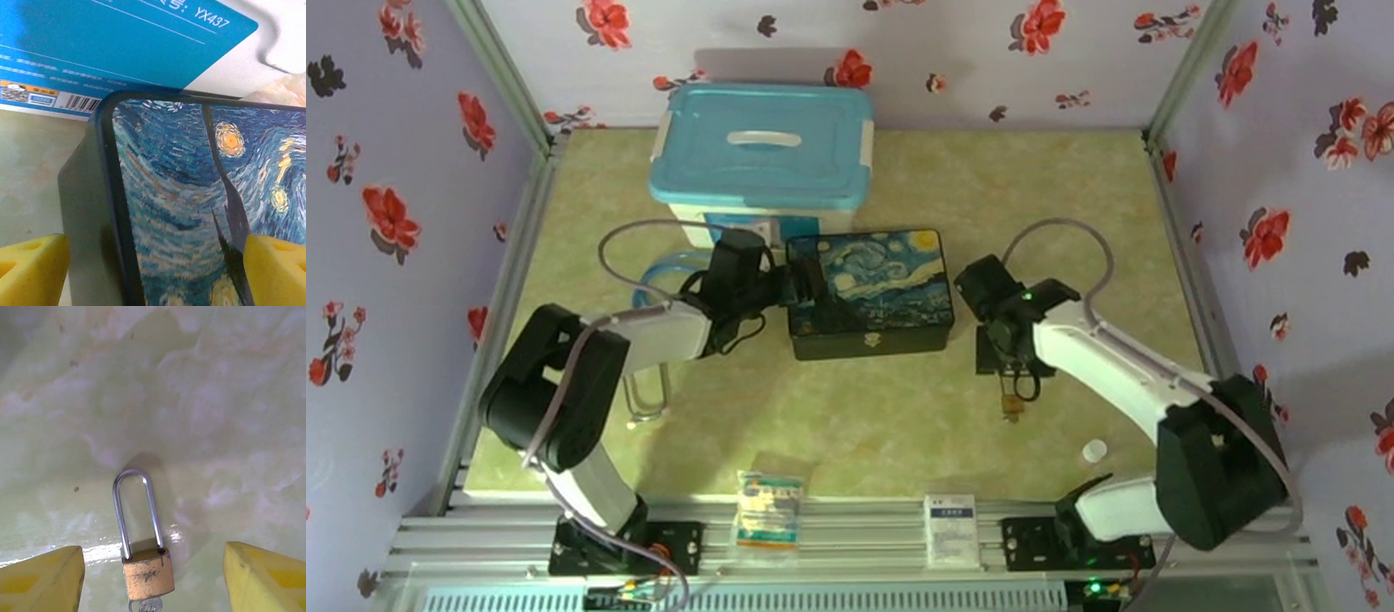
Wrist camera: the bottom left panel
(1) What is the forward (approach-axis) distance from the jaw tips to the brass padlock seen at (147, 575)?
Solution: Approximately 38 mm.
